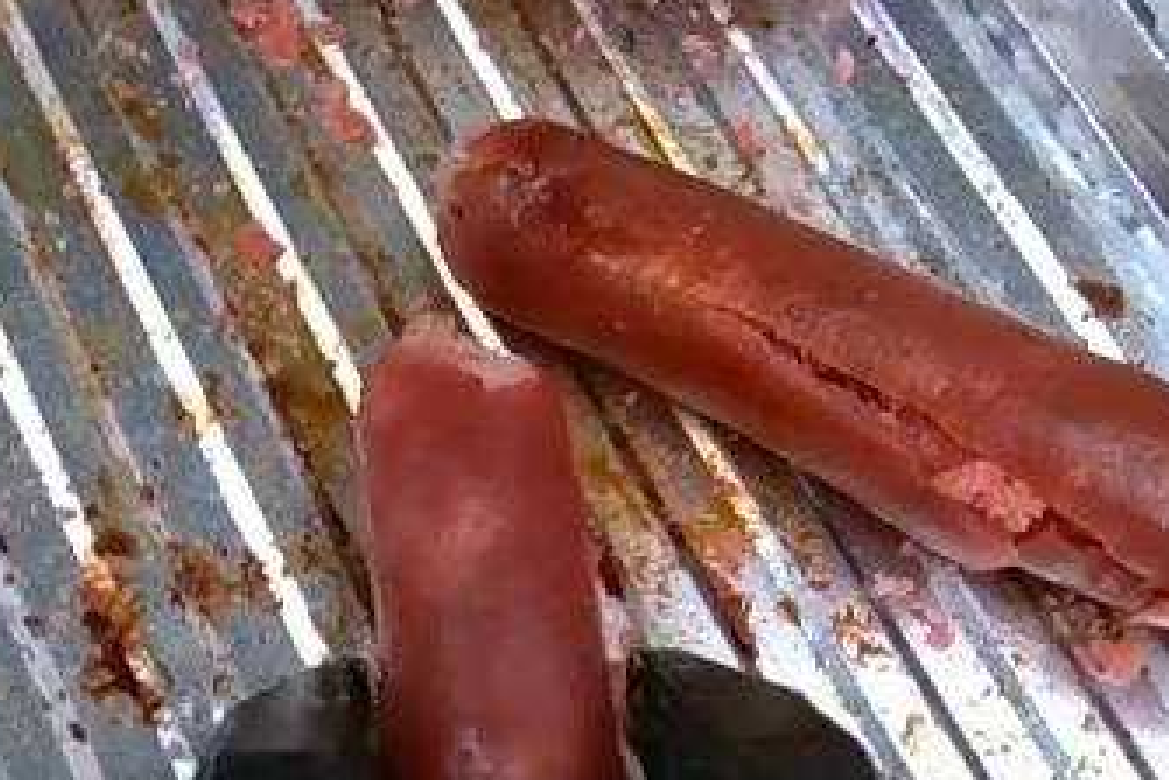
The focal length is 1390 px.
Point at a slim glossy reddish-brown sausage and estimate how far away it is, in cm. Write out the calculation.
Pixel: (1023, 449)
Edges: (950, 553), (1046, 335)
Size in the image = sqrt((1046 - 950)**2 + (553 - 335)**2) = 238 px
Real size ~ 1.8 cm
Distance = focal length * real size / size in the image = 1390 * 1.8 / 238 = 10.5 cm
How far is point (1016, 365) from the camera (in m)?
0.105
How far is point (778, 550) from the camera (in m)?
0.115
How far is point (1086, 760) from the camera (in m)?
0.113
